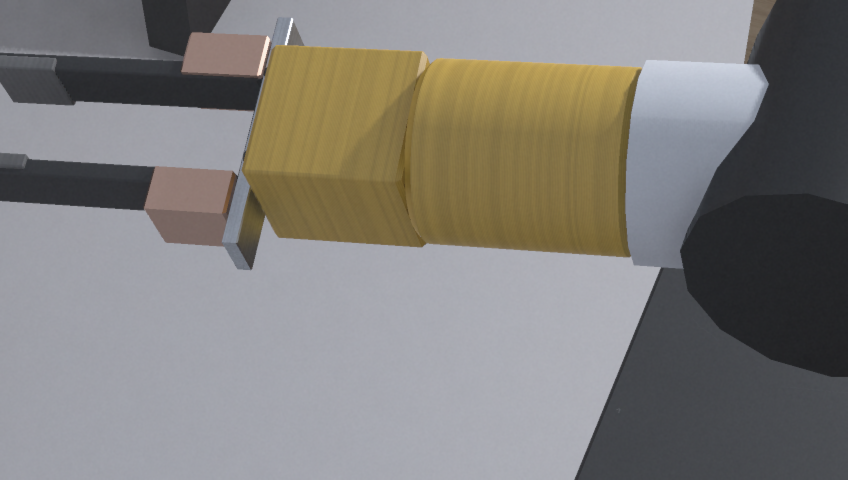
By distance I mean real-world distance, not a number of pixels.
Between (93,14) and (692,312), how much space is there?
1.490 m

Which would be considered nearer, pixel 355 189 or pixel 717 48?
pixel 355 189

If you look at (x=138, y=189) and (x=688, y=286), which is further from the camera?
(x=138, y=189)

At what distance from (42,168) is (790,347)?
26.8cm

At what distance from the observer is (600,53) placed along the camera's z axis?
241.1 centimetres

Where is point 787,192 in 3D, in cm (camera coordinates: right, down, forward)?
(11.0, -1.4, 64.6)

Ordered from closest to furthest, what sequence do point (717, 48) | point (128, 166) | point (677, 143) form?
point (677, 143) < point (128, 166) < point (717, 48)

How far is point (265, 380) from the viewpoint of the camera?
7.053 feet

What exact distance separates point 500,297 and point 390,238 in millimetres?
1465

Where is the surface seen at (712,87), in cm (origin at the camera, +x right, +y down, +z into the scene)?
(9.3, -4.9, 69.1)

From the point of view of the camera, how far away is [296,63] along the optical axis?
2.429ft

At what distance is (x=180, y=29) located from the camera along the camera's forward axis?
237.6 centimetres

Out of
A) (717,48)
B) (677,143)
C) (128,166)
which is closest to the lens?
(677,143)

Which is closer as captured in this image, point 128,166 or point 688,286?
point 688,286

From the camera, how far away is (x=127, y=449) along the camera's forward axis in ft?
6.899

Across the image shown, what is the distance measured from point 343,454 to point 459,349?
169mm

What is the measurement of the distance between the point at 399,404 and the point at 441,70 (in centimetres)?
142.7

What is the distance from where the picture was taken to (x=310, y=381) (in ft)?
7.049

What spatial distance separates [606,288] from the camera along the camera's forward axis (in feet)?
7.262

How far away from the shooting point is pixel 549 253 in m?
2.242

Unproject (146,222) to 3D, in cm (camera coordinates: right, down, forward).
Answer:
(-29.5, -1.9, 227.4)

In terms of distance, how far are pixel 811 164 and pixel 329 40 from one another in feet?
5.922

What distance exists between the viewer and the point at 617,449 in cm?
104.4
